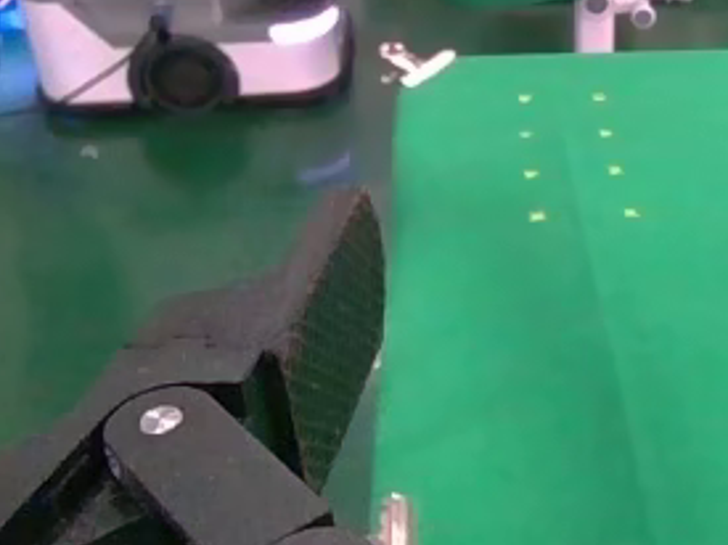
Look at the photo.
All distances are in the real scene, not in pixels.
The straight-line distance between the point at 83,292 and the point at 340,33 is 0.68 m.
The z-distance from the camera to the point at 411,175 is 1.00 m.
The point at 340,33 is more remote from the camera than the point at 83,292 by 0.36 m.
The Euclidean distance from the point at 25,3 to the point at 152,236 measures 0.49 m.
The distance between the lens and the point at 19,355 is 1.77 m.
